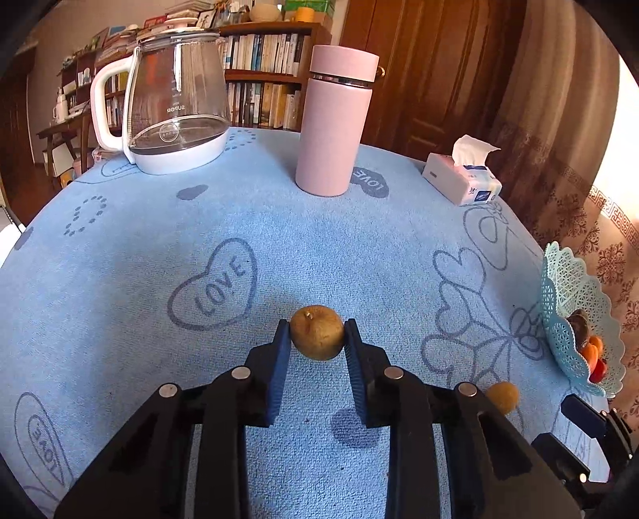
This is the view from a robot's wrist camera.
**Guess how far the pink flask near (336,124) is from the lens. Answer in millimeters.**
I'd estimate 205 millimeters.

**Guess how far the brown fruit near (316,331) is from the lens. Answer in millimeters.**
I'd estimate 107 millimeters.

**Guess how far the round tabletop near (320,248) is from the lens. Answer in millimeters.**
I'd estimate 200 millimeters.

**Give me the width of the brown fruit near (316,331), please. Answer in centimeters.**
2.6 centimeters wide.

